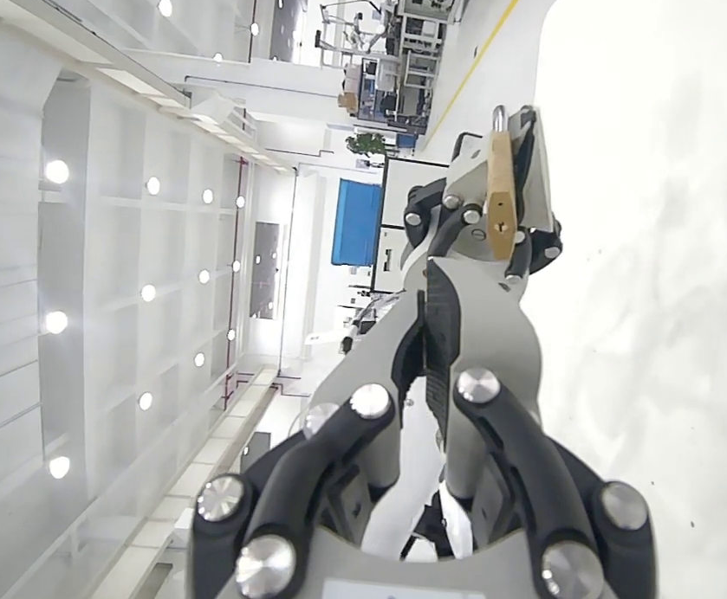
<question>For this image, is the camera closer to the spot at pixel <295, 304> or not, when compared with the spot at pixel <21, 583>? True or false?</question>
<answer>False</answer>
<question>Give me the range from the camera to the spot at pixel <294, 267>. Tell me briefly.</question>
<answer>The depth of the spot at pixel <294, 267> is 6.42 m.</answer>
<question>The spot at pixel <55, 286> — depth? Answer in a sentence.</question>
<answer>The camera is separated from the spot at pixel <55, 286> by 3.66 m.</answer>
<question>How much more distant than the spot at pixel <230, 485> is the spot at pixel <75, 470>? Answer in a sentence.</question>
<answer>The spot at pixel <75, 470> is more remote from the camera than the spot at pixel <230, 485> by 3.94 m.</answer>
<question>distance camera the spot at pixel <66, 287>
Answer in a sentence.</question>
<answer>The spot at pixel <66, 287> appears at a camera distance of 3.74 m.</answer>
<question>Estimate the true distance between the spot at pixel <66, 287> and the spot at pixel <55, 286>. Answer in a sentence.</question>
<answer>The spot at pixel <66, 287> and the spot at pixel <55, 286> sit about 0.09 m from each other.</answer>
<question>How much is the distance from the spot at pixel <294, 267> to the spot at pixel <230, 485>? Answer in a sentence.</question>
<answer>The straight-line distance between the spot at pixel <294, 267> and the spot at pixel <230, 485> is 6.43 m.</answer>
